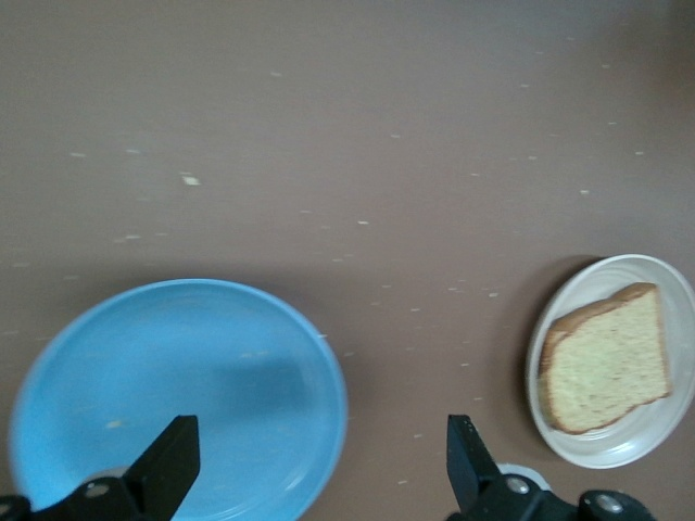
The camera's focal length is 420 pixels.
the blue plate at <163, 379> camera depth	0.28 m
fingertips → the beige plate at <679, 337>	0.41 m
side shift to align with the blue plate at <163, 379>	left 0.12 m
